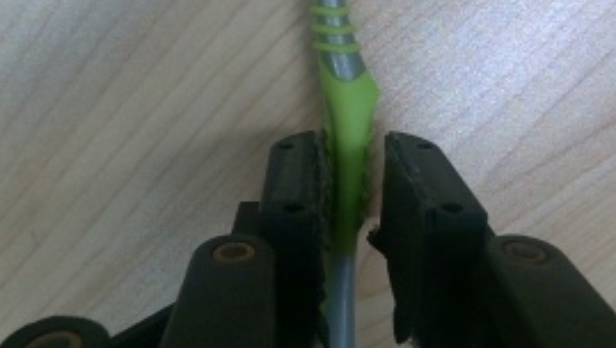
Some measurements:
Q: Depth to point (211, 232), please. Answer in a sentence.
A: The depth of point (211, 232) is 11.6 centimeters.
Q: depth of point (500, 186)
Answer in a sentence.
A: From the lens, point (500, 186) is about 11.6 centimeters away.
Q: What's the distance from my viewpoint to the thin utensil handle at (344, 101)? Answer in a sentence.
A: The thin utensil handle at (344, 101) has a depth from the camera of 8.8 centimeters.
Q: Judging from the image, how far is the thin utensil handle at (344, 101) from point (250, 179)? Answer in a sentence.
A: Measured in 3D, the distance from the thin utensil handle at (344, 101) to point (250, 179) is 3.4 centimeters.
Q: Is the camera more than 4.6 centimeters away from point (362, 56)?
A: yep
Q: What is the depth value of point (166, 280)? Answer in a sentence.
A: The z-distance from the camera to point (166, 280) is 11.9 centimeters.
